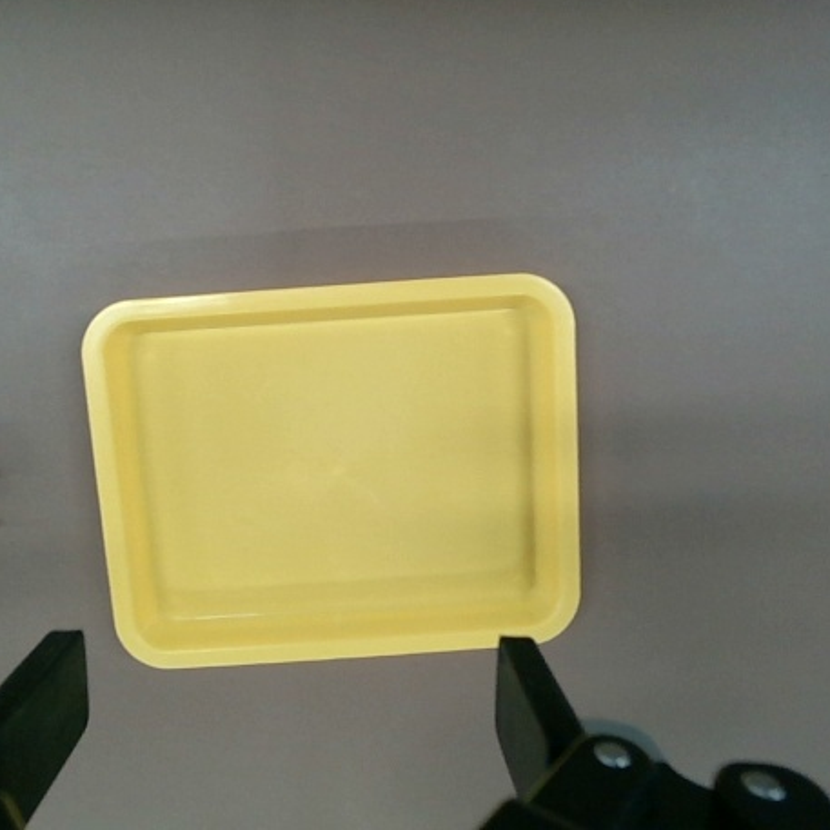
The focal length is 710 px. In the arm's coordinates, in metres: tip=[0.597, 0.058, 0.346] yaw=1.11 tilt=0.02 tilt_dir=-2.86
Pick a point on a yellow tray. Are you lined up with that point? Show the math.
Yellow tray: at (335, 467)
Going straight down, the gripper lands at: (331, 429)
Gap right in the image ~ 0.002 m
Gap up in the image ~ -0.028 m
Image right, in the arm's axes = (cos(yaw), sin(yaw)) = (cos(1.11), sin(1.11)) = (0.445, 0.896)
Image up, in the arm's axes = (-sin(yaw), cos(yaw)) = (-0.896, 0.445)
Move = gap right * image right + gap up * image up = 0.002 * (0.445, 0.896) + (-0.028) * (-0.896, 0.445) = (0.026, -0.011) m
New position = tip + move = (0.597, 0.058) + (0.026, -0.011) = (0.623, 0.047) m
Distance to move = sqrt(0.026**2 + (-0.011)**2) = 0.028 m
Lined up (within 0.02 m)? 0.028 >= 0.02, so no
